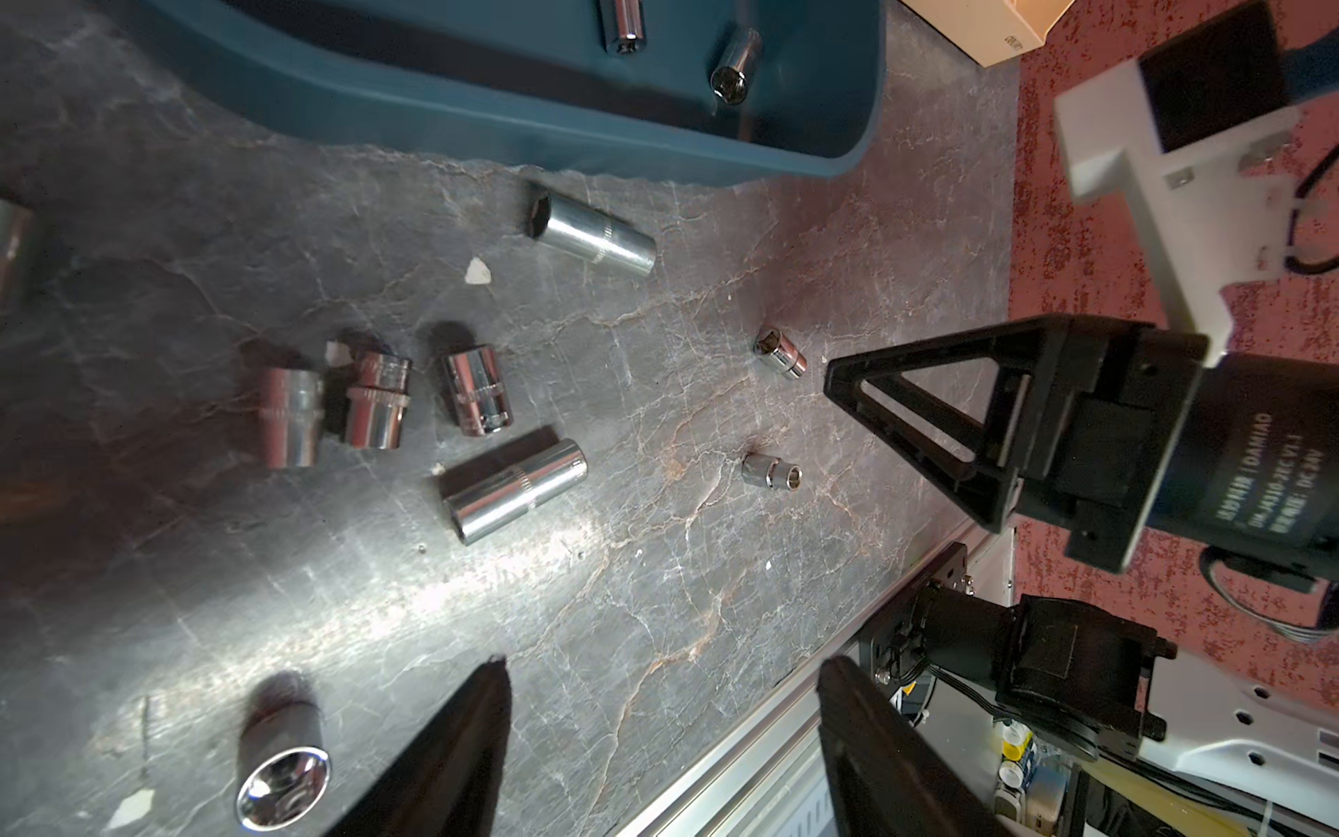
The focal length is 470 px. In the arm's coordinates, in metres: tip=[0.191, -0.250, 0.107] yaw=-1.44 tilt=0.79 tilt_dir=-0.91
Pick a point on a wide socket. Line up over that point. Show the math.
Wide socket: pixel (284, 768)
Where the gripper would land: (484, 545)
Gap right in the picture: about -0.059 m
Gap up in the picture: about -0.037 m
Picture right, in the arm's axes = (cos(yaw), sin(yaw)) = (cos(-1.44), sin(-1.44)) = (0.130, -0.991)
Picture up, in the arm's axes = (-sin(yaw), cos(yaw)) = (0.991, 0.130)
Move = gap right * picture right + gap up * picture up = -0.059 * (0.130, -0.991) + (-0.037) * (0.991, 0.130) = (-0.044, 0.054) m
Goal = tip + move = (0.191, -0.250) + (-0.044, 0.054) = (0.147, -0.196) m
Distance to move = sqrt((-0.044)^2 + 0.054^2) = 0.070 m
Already lined up (within 0.02 m)? 0.070 >= 0.02, so no
